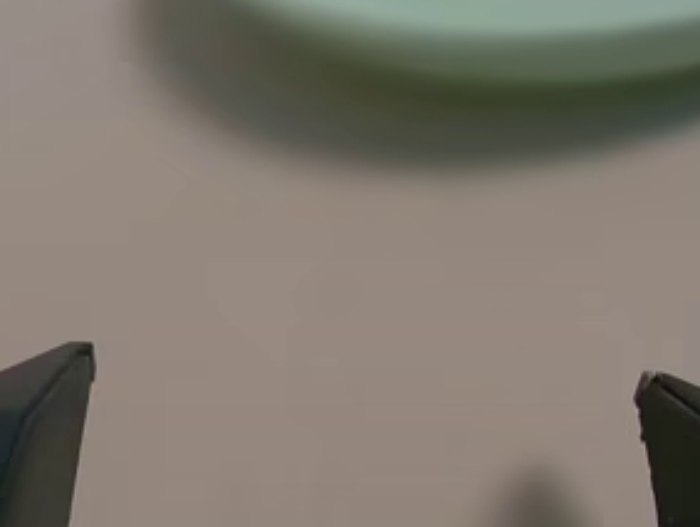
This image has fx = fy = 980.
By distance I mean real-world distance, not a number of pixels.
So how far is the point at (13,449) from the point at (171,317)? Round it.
8 cm.

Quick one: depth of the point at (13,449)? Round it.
10 cm.

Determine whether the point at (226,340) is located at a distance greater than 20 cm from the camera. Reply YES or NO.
NO.

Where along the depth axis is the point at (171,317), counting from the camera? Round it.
18 cm.

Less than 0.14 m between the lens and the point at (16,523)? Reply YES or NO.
YES.

